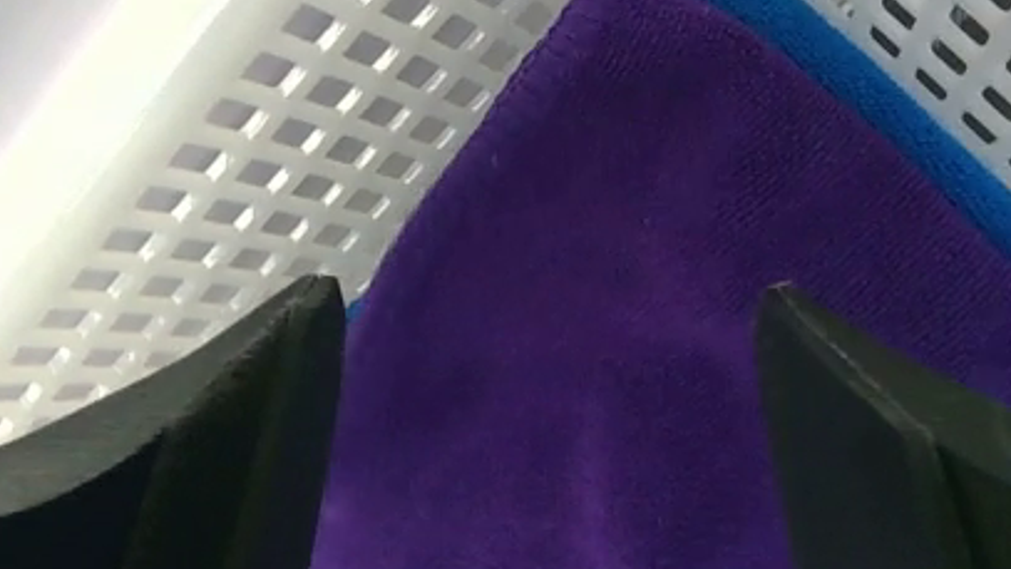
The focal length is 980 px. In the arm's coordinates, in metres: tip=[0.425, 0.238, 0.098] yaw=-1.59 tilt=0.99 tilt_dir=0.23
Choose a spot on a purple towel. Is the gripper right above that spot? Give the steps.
Purple towel: at (555, 547)
Spot straight below the gripper: (626, 302)
Offset right in the picture ≈ -0.016 m
Offset up in the picture ≈ -0.049 m
Picture right, in the arm's axes = (cos(yaw), sin(yaw)) = (cos(-1.59), sin(-1.59)) = (-0.019, -1.000)
Picture up, in the arm's axes = (-sin(yaw), cos(yaw)) = (1.000, -0.019)
Move = offset right * picture right + offset up * picture up = -0.016 * (-0.019, -1.000) + (-0.049) * (1.000, -0.019) = (-0.049, 0.017) m
Target = tip + move = (0.425, 0.238) + (-0.049, 0.017) = (0.376, 0.255) m
Length of the move = sqrt((-0.049)^2 + 0.017^2) = 0.052 m
Lined up (within 0.02 m)? 0.052 >= 0.02, so no
